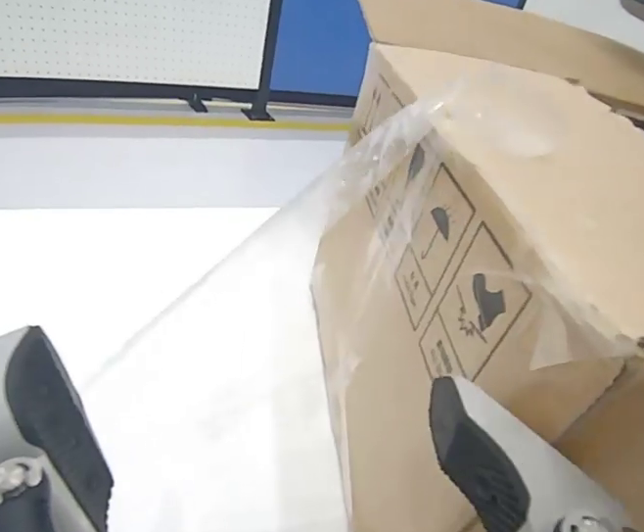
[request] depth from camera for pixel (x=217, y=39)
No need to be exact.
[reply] 87 in.
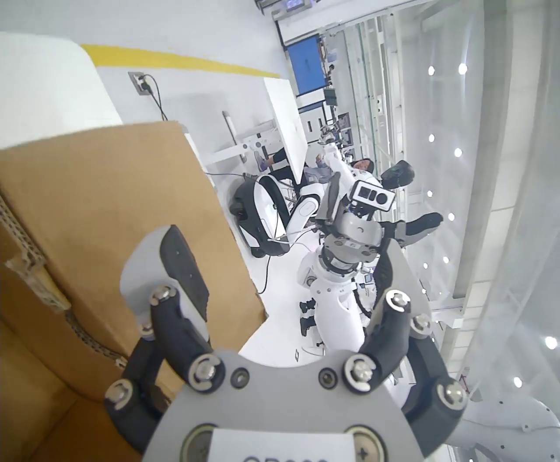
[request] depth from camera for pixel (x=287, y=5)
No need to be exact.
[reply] 185 in.
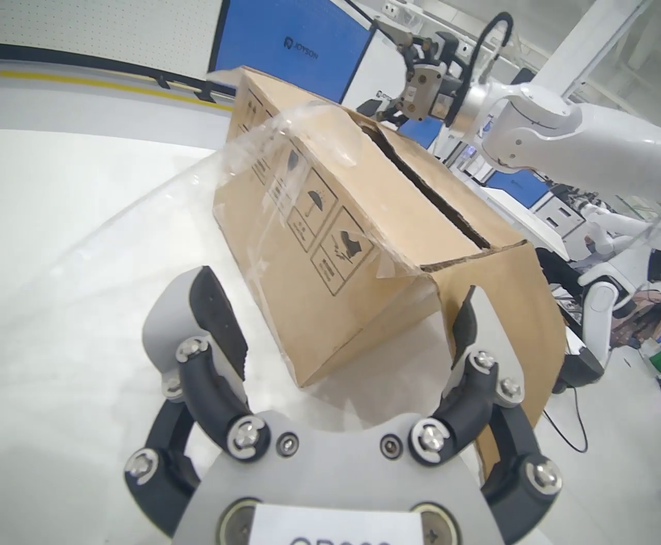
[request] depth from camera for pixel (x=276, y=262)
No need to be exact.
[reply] 8 in.
